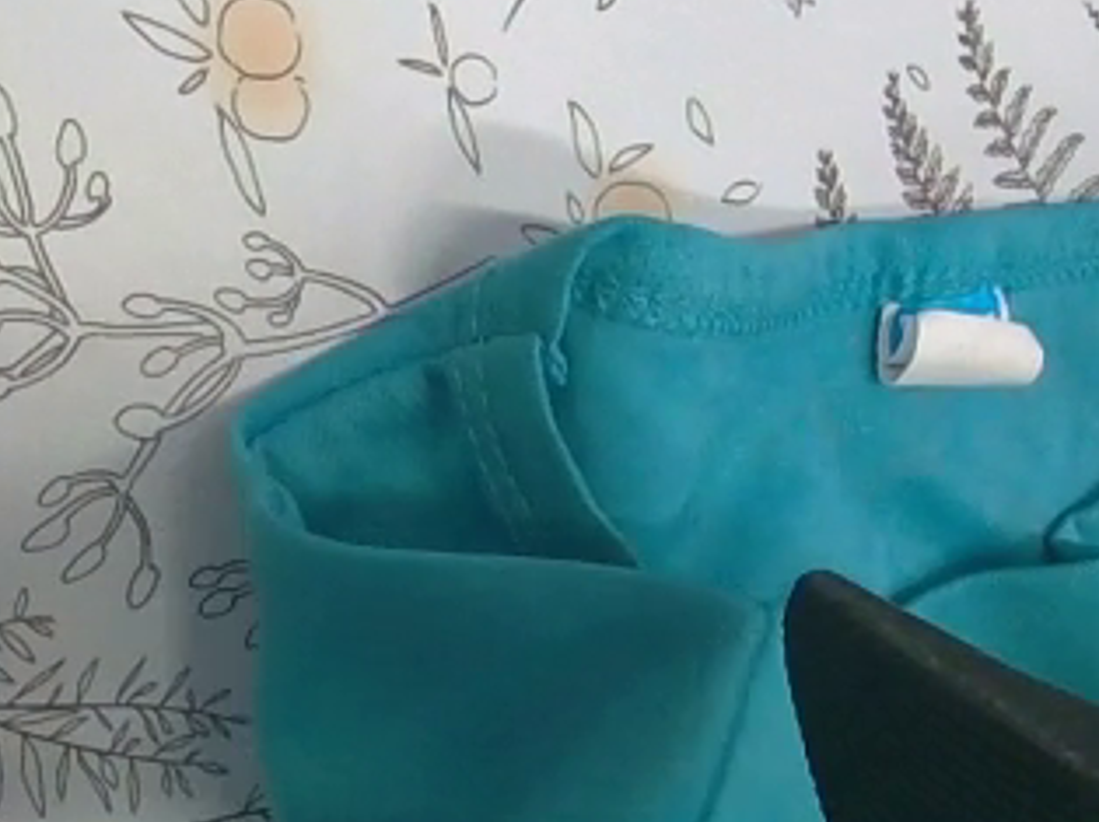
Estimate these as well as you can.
- To place the teal cloth @ (540, 505) at the small white tag, would a person move it down or up in the picture?
= up
- Someone wants to drag the teal cloth @ (540, 505) to the small white tag. Do they drag it right or left in the picture?
= right
- From what you can see, is the small white tag too wide to fit between fingers opened to 2.5 centimeters?
= No.
